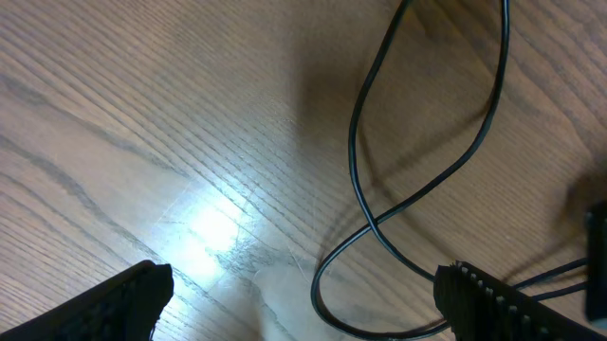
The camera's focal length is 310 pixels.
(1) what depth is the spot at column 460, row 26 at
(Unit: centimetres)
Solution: 21.4 cm
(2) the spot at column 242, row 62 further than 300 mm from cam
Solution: no
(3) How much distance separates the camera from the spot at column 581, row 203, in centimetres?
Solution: 23.5 cm
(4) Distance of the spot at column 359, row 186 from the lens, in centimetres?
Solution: 21.9 cm
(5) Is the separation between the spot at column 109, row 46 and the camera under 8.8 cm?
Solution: no
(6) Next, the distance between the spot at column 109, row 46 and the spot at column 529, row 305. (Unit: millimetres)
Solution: 263 mm
